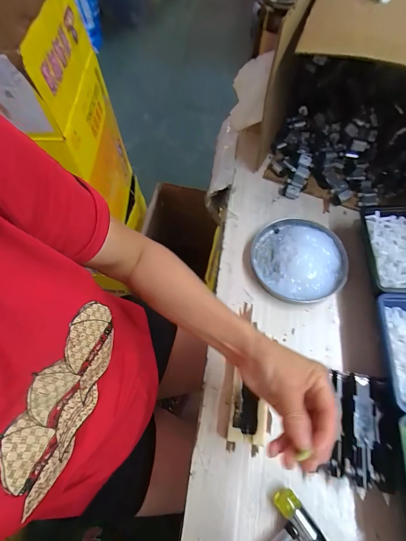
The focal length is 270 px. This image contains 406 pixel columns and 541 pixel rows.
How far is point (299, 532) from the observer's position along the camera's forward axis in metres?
0.253

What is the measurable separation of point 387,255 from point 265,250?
173 millimetres

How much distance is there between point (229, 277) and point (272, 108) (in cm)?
29.4

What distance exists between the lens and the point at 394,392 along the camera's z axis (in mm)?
289

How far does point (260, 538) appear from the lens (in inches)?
10.43

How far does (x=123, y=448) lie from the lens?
0.339m

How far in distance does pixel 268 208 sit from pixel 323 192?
4.03 inches

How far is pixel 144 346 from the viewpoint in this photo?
0.425 metres

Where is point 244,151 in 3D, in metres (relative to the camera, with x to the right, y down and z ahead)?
(0.093, -0.246, 0.614)

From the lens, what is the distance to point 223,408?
0.334 meters

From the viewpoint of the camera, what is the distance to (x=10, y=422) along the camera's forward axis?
20.7cm

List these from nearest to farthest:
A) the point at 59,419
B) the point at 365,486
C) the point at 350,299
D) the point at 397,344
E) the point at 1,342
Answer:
1. the point at 1,342
2. the point at 59,419
3. the point at 365,486
4. the point at 397,344
5. the point at 350,299

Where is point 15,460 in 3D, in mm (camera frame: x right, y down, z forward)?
(-139, 144, 199)

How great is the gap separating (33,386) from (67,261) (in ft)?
0.347

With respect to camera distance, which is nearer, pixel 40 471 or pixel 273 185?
pixel 40 471

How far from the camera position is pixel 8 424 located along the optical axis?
20.7 centimetres

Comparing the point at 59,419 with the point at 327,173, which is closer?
the point at 59,419

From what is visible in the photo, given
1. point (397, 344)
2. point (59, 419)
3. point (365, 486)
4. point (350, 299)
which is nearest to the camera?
point (59, 419)

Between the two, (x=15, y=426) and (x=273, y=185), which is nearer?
(x=15, y=426)

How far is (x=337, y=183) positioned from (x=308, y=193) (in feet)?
0.172

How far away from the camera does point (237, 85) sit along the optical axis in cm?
52.9

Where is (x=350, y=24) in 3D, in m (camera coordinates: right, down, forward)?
(0.162, -0.261, 0.320)

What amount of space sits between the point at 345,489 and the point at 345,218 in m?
0.400
